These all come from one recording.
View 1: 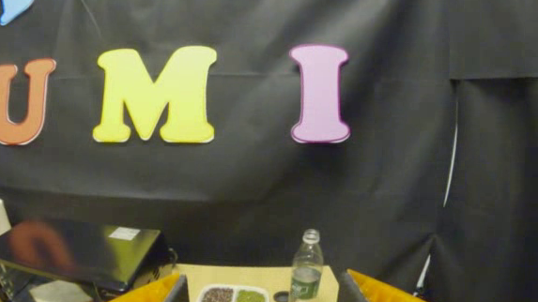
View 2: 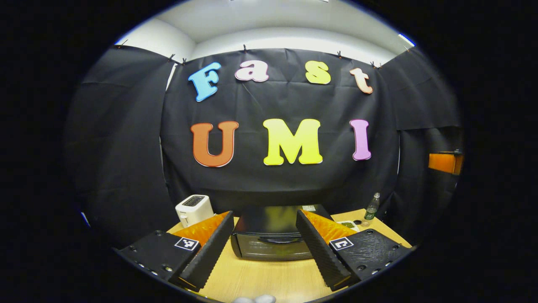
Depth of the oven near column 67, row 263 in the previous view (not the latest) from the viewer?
373 millimeters
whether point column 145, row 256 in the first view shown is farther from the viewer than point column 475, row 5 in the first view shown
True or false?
false
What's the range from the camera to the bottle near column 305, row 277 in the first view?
526 millimeters
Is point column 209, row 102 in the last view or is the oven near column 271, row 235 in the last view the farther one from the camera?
point column 209, row 102 in the last view
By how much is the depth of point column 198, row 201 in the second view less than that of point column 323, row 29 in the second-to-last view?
235 millimeters
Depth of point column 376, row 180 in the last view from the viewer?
666 millimeters
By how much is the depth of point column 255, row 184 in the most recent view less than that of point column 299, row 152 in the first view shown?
104 millimeters
